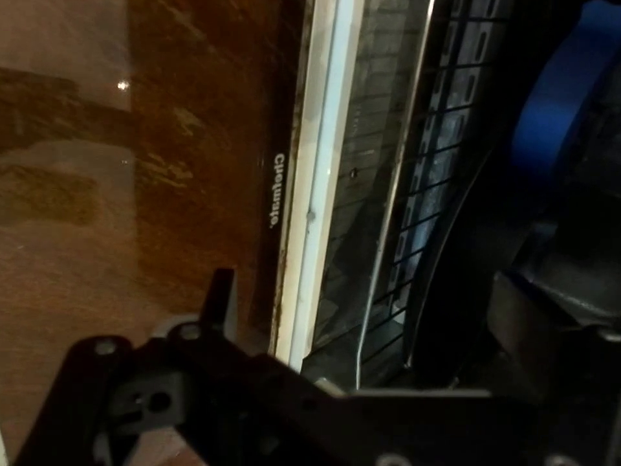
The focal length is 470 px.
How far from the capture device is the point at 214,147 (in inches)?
8.77

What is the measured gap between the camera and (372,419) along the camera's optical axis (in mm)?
88

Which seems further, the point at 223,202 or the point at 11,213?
the point at 223,202

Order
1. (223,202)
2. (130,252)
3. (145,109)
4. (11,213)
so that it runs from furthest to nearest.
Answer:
1. (223,202)
2. (130,252)
3. (145,109)
4. (11,213)

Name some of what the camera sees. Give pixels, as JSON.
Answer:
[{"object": "thin metal wire rack", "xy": [399, 176]}]

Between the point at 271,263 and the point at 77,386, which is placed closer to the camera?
the point at 77,386

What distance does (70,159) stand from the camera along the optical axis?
176 mm

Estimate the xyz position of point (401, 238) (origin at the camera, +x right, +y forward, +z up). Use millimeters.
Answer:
(61, 328, -4)

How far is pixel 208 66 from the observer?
0.670 feet

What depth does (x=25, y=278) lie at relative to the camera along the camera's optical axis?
7.12 inches

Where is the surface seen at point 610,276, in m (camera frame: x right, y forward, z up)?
(0.204, 0.342, -0.030)

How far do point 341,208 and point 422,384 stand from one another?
0.11 m

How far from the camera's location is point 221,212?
0.24m

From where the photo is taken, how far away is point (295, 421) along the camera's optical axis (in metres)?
0.08

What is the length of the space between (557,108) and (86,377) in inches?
9.61

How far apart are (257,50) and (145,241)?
10.3 centimetres

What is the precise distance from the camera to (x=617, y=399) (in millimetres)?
91

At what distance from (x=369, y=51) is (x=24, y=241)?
18.3cm
